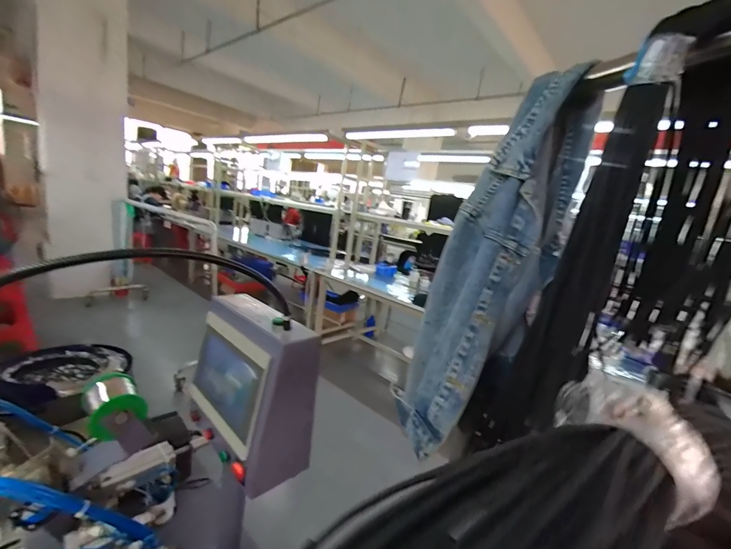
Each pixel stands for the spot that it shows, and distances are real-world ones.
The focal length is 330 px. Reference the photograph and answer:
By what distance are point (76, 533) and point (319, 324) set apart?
81.63 inches

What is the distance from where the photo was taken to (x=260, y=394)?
0.436m

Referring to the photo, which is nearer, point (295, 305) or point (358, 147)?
point (358, 147)

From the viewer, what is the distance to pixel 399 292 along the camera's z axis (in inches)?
97.09

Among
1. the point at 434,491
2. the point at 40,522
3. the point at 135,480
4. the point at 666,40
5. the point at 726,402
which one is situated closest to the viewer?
the point at 434,491

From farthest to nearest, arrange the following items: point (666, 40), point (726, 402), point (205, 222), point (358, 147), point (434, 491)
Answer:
point (358, 147) → point (205, 222) → point (726, 402) → point (666, 40) → point (434, 491)

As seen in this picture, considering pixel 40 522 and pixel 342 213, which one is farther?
pixel 342 213

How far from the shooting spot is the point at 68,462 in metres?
0.467

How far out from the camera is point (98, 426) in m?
0.455

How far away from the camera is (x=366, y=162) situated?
2596 mm

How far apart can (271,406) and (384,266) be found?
2.213 m

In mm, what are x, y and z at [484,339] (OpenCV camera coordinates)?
(183, 100, 507)

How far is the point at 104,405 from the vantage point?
0.453 metres

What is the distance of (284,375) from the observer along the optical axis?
0.435 meters

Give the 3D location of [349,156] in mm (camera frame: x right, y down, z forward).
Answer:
(-122, -873, 2449)

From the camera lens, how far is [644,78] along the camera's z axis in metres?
0.342

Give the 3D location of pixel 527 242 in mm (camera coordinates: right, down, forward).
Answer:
(246, -49, 500)

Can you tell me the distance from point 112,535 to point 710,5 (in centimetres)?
95.4

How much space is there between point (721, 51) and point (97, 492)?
3.385 feet

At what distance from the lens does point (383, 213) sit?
253.2 cm

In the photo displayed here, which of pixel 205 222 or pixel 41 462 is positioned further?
pixel 205 222

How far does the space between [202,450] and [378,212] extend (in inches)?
75.57

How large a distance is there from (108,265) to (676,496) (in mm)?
2907
